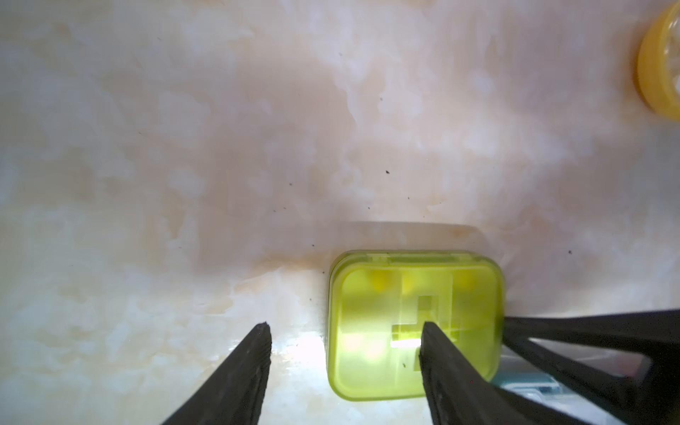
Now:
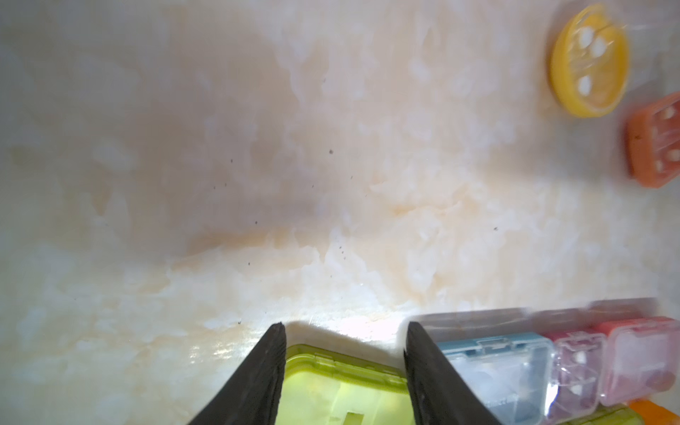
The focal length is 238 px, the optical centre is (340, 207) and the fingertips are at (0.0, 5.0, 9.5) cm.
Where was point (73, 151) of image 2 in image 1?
[152, 179]
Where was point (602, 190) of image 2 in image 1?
out of view
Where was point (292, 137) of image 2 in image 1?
[349, 159]
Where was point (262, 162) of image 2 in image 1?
[320, 184]
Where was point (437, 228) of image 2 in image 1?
[501, 251]
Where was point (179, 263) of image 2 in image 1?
[242, 284]
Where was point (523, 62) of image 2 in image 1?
[603, 63]
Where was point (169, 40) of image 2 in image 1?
[237, 74]
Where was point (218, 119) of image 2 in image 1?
[279, 145]
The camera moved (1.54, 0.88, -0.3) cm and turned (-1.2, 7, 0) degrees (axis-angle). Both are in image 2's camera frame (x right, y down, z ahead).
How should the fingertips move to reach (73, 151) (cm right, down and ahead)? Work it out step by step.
Same point in image 1: (152, 179)
Lens distortion: small
With the camera's turn undone = (152, 179) rotated by (1.2, -7, 0) degrees = (99, 170)
Parallax in x = 99 − 73 = 26 px
Pixels from centre = 99 − 340 = -241 px
Depth = (focal length × move right − pixels from centre × move ahead) ÷ parallax = (238 × 1.54 − (-241) × (-0.3)) ÷ 26 = (366.52 − 72.3) ÷ 26 = 294.22 ÷ 26 = 11.3 cm
Right of the camera ≈ -12.8 cm
Down from the camera ≈ -2.5 cm
Offset = (right, down, depth) − fingertips = (-12.8, -2.5, 11.3) − (0.0, 5.0, 9.5) = (-12.8, -7.5, 1.8) cm
If I closed now, would that point be between the fingertips? no
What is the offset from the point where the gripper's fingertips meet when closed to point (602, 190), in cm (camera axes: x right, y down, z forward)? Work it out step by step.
Same point in image 1: out of view, so can't triangulate
Depth by eye ≈ 20.9 cm
Right of the camera = (x − centre x) × depth ÷ focal length = (602 − 340) × 20.9 ÷ 238 = 23.0 cm
Down from the camera = (y − centre y) × depth ÷ focal length = (190 − 207) × 20.9 ÷ 238 = -1.5 cm
Offset = (right, down, depth) − fingertips = (23.0, -1.5, 20.9) − (0.0, 5.0, 9.5) = (23.0, -6.5, 11.4) cm
If I closed now, would that point be between the fingertips? no
